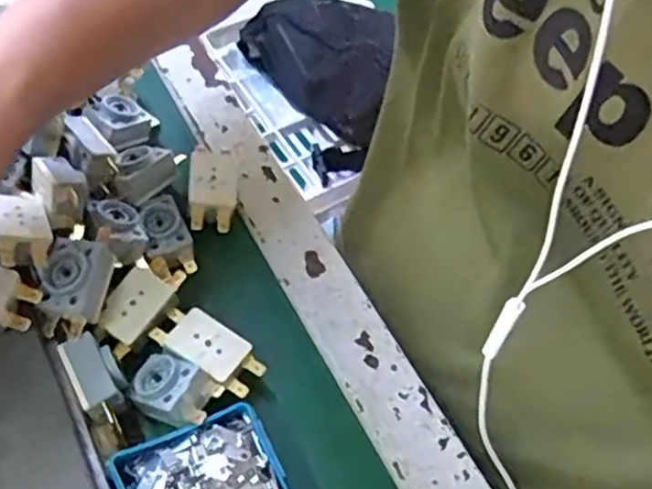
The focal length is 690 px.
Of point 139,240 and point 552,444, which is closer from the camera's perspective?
point 552,444

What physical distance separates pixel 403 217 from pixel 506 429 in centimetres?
13.1

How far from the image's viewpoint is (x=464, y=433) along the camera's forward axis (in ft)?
1.156

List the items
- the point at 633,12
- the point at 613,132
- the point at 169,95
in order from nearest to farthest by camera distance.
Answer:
the point at 633,12
the point at 613,132
the point at 169,95

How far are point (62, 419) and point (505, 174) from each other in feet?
0.744

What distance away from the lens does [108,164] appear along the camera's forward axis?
366 millimetres

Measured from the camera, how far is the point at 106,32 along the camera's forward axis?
303mm

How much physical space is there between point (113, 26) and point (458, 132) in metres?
0.170

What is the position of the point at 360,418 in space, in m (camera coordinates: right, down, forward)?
(0.016, 0.087, 0.344)

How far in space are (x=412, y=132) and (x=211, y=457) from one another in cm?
21.5

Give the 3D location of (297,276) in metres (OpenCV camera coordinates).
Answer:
(-0.017, 0.018, 0.385)

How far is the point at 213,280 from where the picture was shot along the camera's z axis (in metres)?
0.372

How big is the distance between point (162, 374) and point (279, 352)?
63 millimetres

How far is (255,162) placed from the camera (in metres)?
0.423

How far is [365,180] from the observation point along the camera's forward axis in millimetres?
451

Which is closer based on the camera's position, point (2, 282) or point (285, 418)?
point (2, 282)

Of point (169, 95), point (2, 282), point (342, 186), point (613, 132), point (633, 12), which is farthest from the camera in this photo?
point (342, 186)

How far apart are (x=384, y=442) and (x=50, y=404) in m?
0.161

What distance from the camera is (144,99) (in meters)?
0.431

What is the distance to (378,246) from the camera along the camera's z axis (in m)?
0.416

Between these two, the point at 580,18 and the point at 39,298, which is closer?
the point at 580,18

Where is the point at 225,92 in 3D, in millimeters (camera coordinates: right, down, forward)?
(-68, -100, 457)

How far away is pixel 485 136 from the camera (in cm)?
30.5
